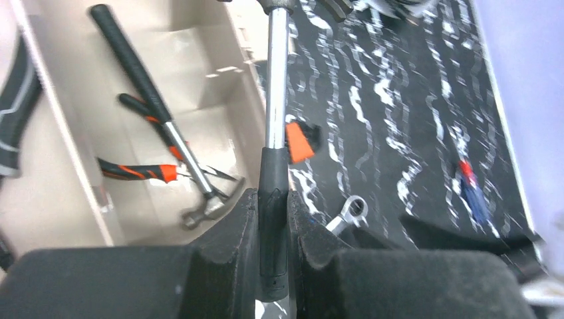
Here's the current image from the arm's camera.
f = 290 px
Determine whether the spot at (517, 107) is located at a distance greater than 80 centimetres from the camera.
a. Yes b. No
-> b.
